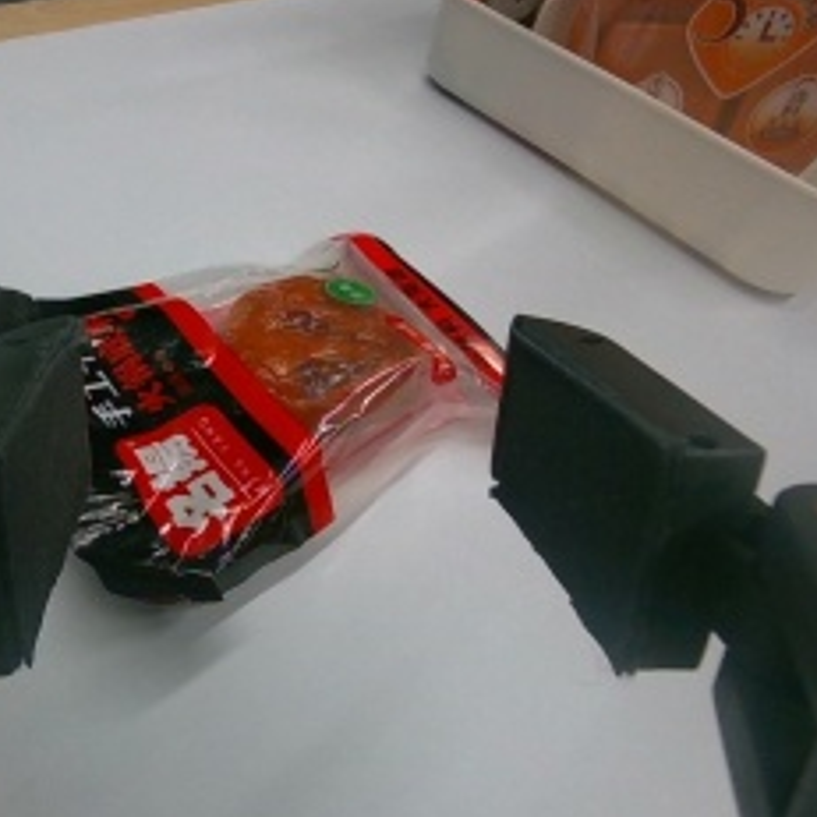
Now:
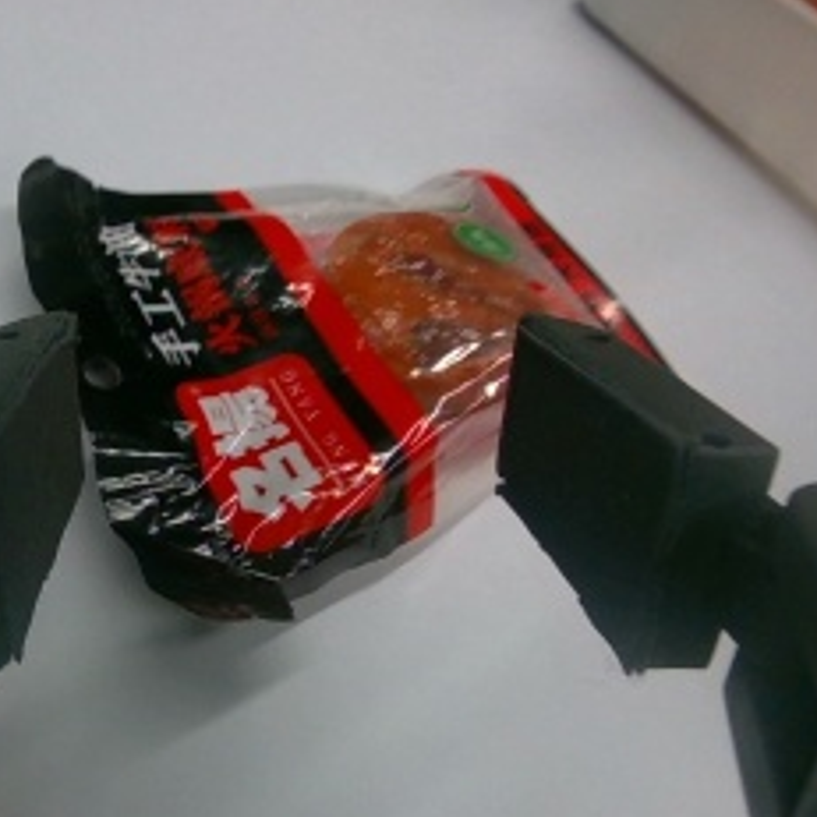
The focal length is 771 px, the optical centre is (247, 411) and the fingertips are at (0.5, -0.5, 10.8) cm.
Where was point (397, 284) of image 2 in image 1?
[283, 336]
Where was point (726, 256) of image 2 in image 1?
[571, 267]
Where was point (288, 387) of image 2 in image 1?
[204, 430]
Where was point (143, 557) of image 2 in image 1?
[102, 571]
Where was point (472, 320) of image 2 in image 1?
[343, 354]
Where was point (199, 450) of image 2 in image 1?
[139, 489]
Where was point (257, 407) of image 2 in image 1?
[181, 449]
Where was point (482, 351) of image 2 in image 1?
[351, 377]
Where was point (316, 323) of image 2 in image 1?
[221, 377]
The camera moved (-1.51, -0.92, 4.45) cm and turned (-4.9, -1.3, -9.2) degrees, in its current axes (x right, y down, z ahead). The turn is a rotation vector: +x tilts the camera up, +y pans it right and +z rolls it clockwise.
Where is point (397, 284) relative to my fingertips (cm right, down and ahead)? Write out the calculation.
Match in image 1: (283, 336)
Lens distortion: small
With the camera's turn undone = (283, 336) rotated by (4.9, 1.3, 9.2) degrees = (318, 277)
Disparity in x = 318 - 397 = -79 px
Pixels from centre = 318 - 247 = 71 px
Depth = (focal length × move right - pixels from centre × move ahead) / disparity = (771 × (-1.51) - 71 × 4.45) / (-79) = (-1164.21 - 315.95) / (-79) = -1480.16 / (-79) = 18.7 cm
Right of the camera = (x - centre x) × depth / focal length = (397 - 247) × 18.7 / 771 = 3.6 cm
Down from the camera = (y - centre y) × depth / focal length = (284 - 411) × 18.7 / 771 = -3.1 cm
Offset = (right, down, depth) - fingertips = (3.6, -3.1, 18.7) - (0.5, -0.5, 10.8) = (3.1, -2.6, 7.9) cm
If I closed now, would that point be between the fingertips? no
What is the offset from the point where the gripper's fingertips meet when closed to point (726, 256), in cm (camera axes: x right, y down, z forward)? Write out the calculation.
Match in image 1: (571, 267)
Lens distortion: small
With the camera's turn undone = (571, 267) rotated by (4.9, 1.3, 9.2) degrees = (622, 253)
Disparity in x = 622 - 726 = -104 px
Pixels from centre = 622 - 247 = 375 px
Depth = (focal length × move right - pixels from centre × move ahead) / disparity = (771 × (-1.51) - 375 × 4.45) / (-104) = (-1164.21 - 1668.75) / (-104) = -2832.96 / (-104) = 27.2 cm
Right of the camera ≈ 17.1 cm
Down from the camera ≈ -5.5 cm
Offset = (right, down, depth) - fingertips = (17.1, -5.5, 27.2) - (0.5, -0.5, 10.8) = (16.6, -5.0, 16.4) cm
If I closed now, would that point be between the fingertips? no
